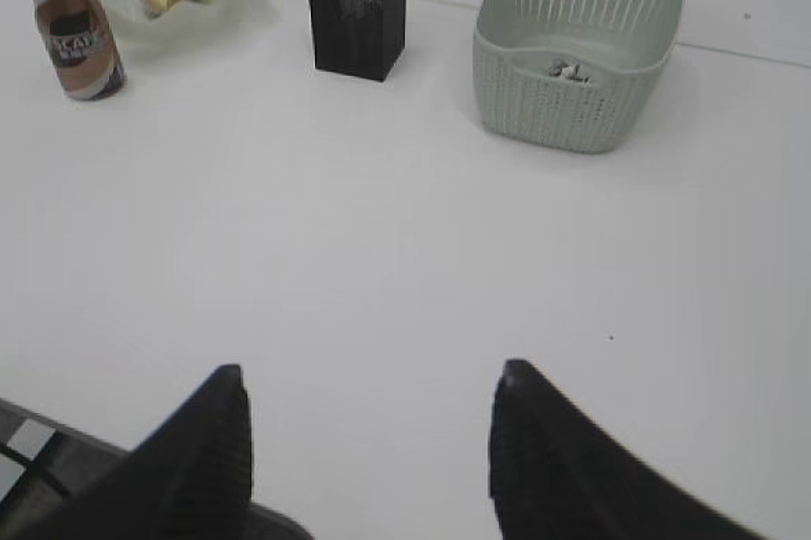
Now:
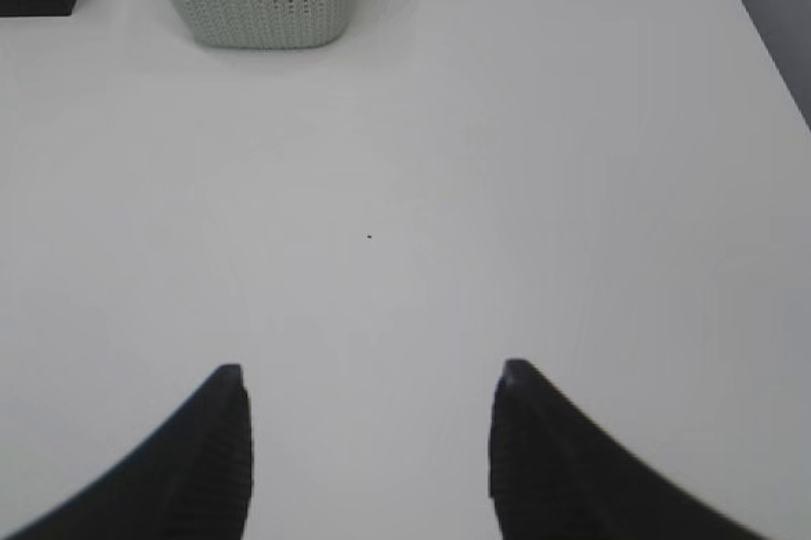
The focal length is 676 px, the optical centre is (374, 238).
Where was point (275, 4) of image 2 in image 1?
[568, 112]
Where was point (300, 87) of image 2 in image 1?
[568, 187]
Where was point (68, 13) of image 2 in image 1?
[382, 80]
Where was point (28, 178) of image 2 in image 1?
[329, 210]
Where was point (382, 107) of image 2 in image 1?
[643, 223]
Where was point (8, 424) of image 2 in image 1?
[282, 405]
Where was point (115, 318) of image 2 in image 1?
[377, 345]
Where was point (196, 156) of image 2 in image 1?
[466, 226]
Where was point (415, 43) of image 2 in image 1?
[687, 171]
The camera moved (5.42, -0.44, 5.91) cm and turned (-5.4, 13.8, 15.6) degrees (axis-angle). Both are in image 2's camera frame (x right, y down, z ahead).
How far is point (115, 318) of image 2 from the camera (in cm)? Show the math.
Match in image 1: (377, 345)
Lens distortion: small
With the camera's turn undone = (377, 345) rotated by (5.4, -13.8, -15.6) degrees = (235, 300)
Parallax in x = 235 - 115 = 120 px
Pixels from centre = 235 - 374 = -139 px
Depth = (focal length * move right - pixels from centre * move ahead) / parallax = (676 * 5.42 - (-139) * 5.91) / 120 = (3663.92 - (-821.49)) / 120 = 4485.41 / 120 = 37.4 cm
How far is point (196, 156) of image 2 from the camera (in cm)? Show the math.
Match in image 1: (466, 226)
Lens distortion: small
With the camera's turn undone = (466, 226) rotated by (5.4, -13.8, -15.6) degrees = (289, 160)
Parallax in x = 289 - 196 = 93 px
Pixels from centre = 289 - 374 = -85 px
Depth = (focal length * move right - pixels from centre * move ahead) / parallax = (676 * 5.42 - (-85) * 5.91) / 93 = (3663.92 - (-502.35)) / 93 = 4166.27 / 93 = 44.8 cm
